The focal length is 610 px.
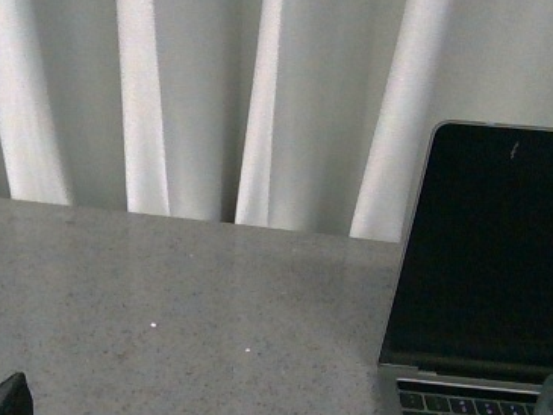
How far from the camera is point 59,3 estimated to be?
0.612 meters

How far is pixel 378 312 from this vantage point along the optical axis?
0.559 meters

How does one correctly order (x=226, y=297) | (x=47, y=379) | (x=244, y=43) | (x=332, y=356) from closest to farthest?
(x=47, y=379), (x=332, y=356), (x=226, y=297), (x=244, y=43)

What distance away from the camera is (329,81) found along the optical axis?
62.4 cm

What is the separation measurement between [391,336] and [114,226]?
0.335 m

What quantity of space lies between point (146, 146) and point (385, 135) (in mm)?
247

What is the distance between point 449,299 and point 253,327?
0.540 feet

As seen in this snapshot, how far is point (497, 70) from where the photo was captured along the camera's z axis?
0.626 meters

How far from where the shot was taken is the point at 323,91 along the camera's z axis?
2.037ft

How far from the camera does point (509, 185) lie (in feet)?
1.328

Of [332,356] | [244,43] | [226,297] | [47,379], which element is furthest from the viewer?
[244,43]

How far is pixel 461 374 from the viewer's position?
48.4 centimetres

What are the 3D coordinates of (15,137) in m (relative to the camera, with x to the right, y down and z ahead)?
(-0.288, -0.078, 0.655)

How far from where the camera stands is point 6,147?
0.664 metres

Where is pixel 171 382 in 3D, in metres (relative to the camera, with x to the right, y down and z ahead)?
(-0.079, 0.133, 0.445)

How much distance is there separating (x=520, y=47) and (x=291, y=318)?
0.342 meters

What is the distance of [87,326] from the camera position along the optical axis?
0.495 meters

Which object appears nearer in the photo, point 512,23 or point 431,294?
point 431,294

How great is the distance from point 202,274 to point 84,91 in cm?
24.9

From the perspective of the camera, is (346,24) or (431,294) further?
(346,24)

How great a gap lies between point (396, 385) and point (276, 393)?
0.092 meters

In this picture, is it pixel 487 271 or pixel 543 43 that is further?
pixel 543 43

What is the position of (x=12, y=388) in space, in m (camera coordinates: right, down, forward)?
(-0.040, 0.027, 0.086)
